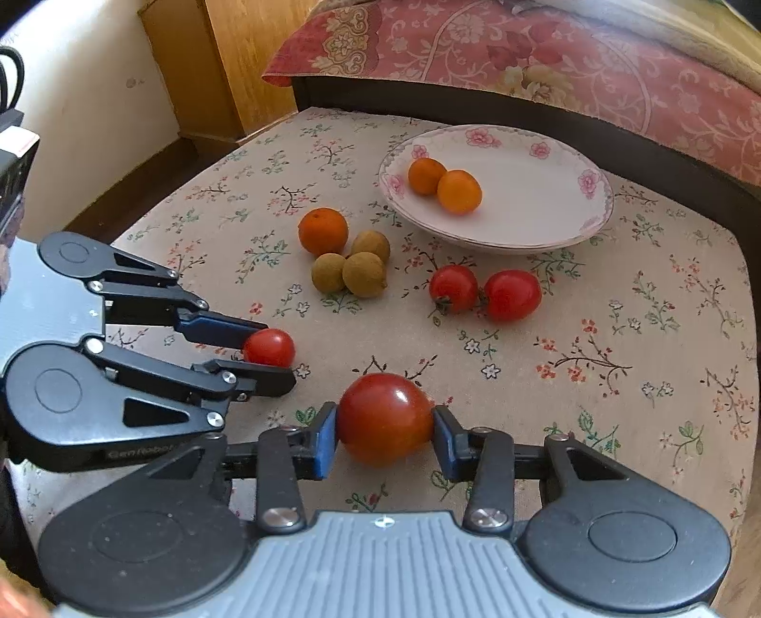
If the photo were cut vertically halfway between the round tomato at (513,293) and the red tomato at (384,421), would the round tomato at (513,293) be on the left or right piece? right
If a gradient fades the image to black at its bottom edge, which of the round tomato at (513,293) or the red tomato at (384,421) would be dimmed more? the red tomato
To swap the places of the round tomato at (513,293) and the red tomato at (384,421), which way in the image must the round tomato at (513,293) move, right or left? left
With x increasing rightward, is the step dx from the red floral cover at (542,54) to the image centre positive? no
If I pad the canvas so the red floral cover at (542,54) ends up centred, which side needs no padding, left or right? left
